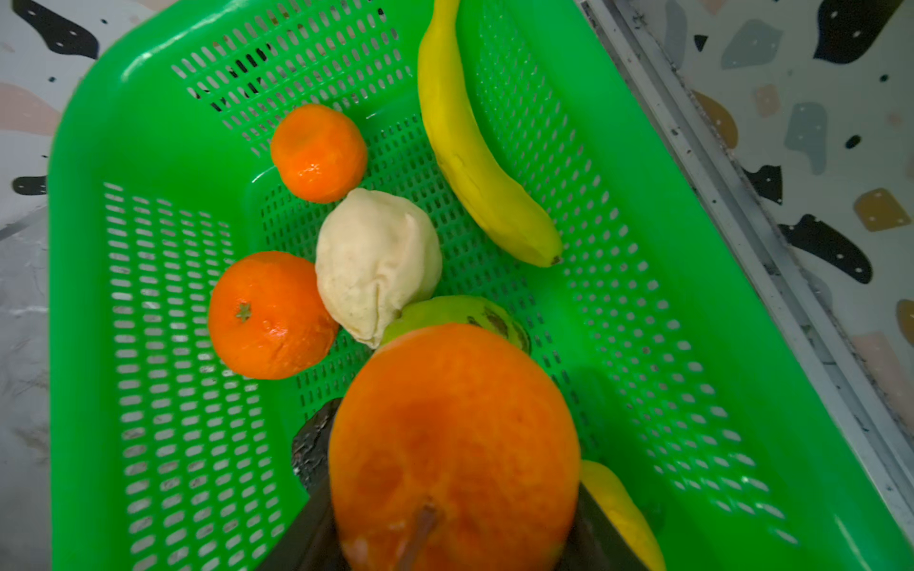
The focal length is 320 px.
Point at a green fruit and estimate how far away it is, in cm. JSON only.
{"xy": [471, 310], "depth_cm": 14.2}
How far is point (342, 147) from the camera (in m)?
0.201
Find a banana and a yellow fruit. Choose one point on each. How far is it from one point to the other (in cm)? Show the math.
Banana: at (496, 201), depth ≈ 18.5 cm
Yellow fruit: at (601, 482), depth ≈ 13.6 cm
Offset in the image plane ≈ 12.9 cm
Depth offset = 18.5 − 13.6 = 4.9 cm
Straight-line distance = √(offset in the image plane² + depth offset²) = √(12.9² + 4.9²) = 13.8 cm
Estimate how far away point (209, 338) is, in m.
0.195
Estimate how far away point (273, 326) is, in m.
0.173
